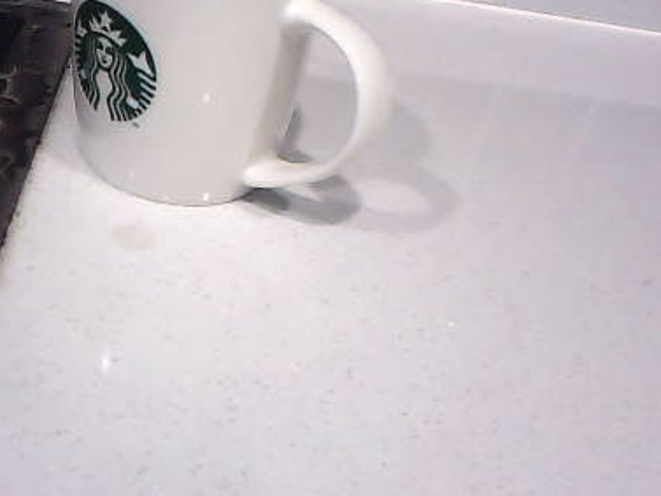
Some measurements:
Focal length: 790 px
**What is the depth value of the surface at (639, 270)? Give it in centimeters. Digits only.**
32.2

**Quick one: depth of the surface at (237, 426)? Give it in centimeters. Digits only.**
21.3

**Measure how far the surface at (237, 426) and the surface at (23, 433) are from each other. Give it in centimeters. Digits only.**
5.5

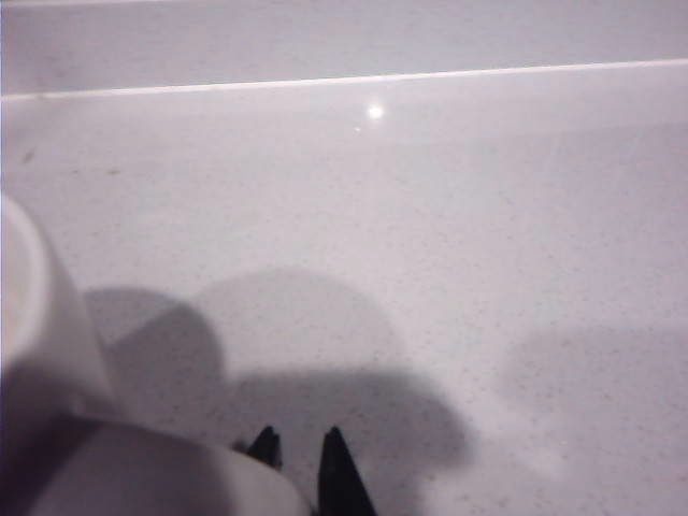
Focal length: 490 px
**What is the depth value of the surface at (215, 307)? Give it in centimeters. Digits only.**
18.4

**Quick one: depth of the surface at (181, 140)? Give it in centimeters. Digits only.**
26.5

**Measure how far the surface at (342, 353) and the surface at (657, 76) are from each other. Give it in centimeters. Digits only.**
31.7

